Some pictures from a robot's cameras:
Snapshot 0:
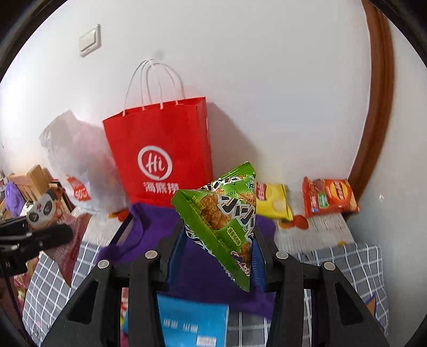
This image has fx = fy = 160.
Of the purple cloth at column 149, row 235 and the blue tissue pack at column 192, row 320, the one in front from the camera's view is the blue tissue pack.
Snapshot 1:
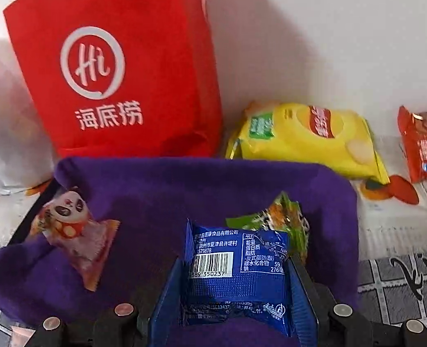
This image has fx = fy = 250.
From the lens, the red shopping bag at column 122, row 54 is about 8in away.
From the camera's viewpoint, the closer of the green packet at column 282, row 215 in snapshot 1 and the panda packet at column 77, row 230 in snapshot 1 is the green packet.
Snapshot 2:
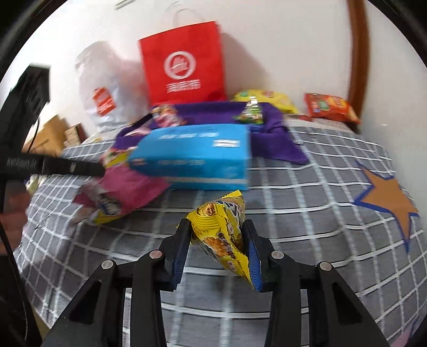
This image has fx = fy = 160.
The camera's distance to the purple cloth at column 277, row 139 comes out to 9in.
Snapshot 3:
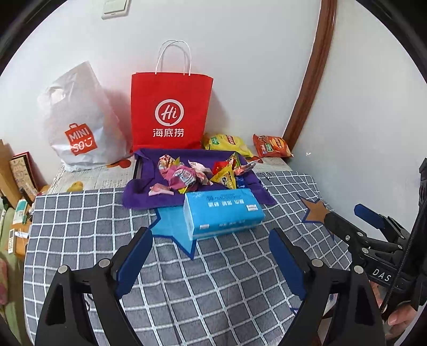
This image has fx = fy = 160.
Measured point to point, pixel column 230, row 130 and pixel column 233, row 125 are 1in apart.
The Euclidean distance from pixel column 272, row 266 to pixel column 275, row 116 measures 25in.
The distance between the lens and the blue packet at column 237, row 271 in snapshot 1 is 4in.
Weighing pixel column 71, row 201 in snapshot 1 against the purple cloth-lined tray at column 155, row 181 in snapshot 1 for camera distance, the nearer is pixel column 71, row 201 in snapshot 1.
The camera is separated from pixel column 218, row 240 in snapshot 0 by 3in.
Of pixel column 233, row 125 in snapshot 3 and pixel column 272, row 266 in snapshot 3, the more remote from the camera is pixel column 233, row 125 in snapshot 3.
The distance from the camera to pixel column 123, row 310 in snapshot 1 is 3in.
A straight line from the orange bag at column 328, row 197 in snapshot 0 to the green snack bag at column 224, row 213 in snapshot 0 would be 17in long.
